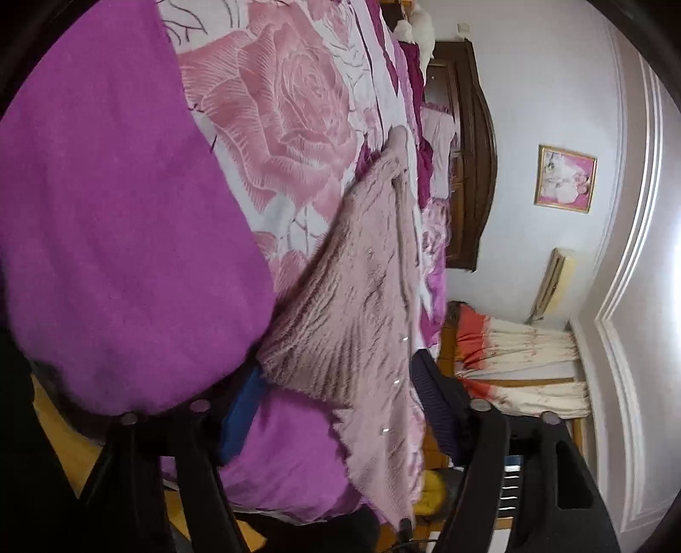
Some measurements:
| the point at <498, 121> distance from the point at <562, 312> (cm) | 226.0 |
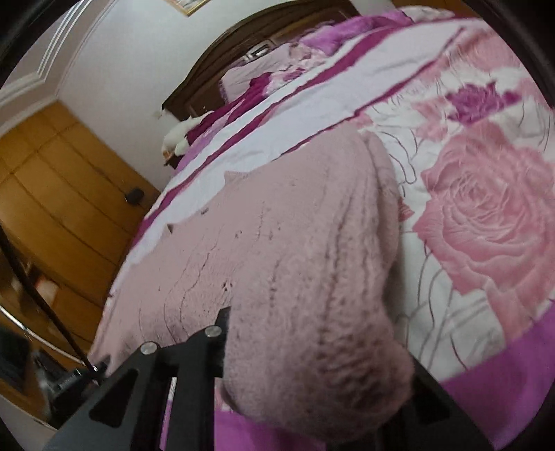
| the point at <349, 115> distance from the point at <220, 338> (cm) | 24.8 |
